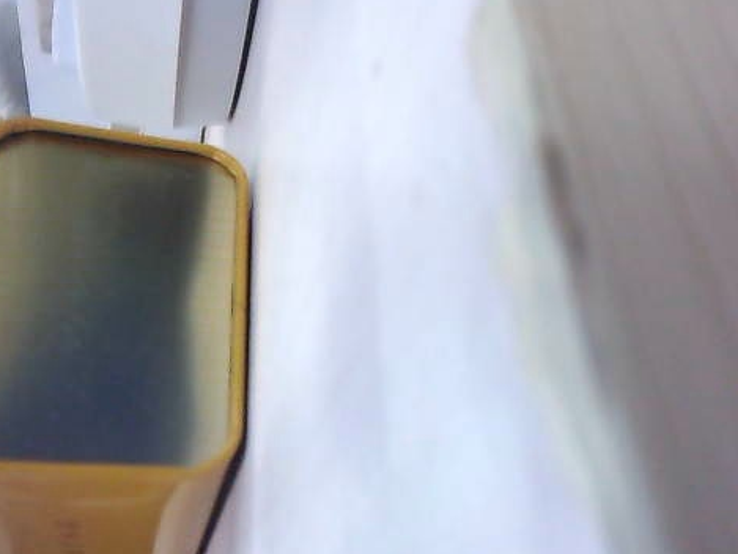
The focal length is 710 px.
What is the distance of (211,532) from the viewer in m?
0.188

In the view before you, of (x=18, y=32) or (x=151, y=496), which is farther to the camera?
(x=18, y=32)

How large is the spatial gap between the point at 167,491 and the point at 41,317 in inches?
1.61

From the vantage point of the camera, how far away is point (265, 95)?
6.78 inches

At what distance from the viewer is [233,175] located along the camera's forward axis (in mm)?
167

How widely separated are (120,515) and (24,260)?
0.176ft

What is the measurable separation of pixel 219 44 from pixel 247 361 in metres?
0.108

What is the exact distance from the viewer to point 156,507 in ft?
0.445

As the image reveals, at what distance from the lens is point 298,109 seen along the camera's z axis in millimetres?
124

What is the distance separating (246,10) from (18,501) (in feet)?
0.468

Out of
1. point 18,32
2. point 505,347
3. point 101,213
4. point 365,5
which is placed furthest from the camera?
point 18,32

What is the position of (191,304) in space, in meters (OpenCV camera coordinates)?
(-0.037, 0.006, 0.146)

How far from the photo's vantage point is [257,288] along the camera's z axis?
0.485 ft

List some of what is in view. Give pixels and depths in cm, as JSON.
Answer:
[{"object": "yellow box", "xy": [87, 373], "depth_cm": 13.1}]

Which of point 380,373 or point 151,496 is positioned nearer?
point 380,373

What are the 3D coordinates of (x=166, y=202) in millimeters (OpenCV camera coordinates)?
(-45, -17, 158)

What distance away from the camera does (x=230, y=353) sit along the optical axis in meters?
0.142

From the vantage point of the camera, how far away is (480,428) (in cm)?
4.1
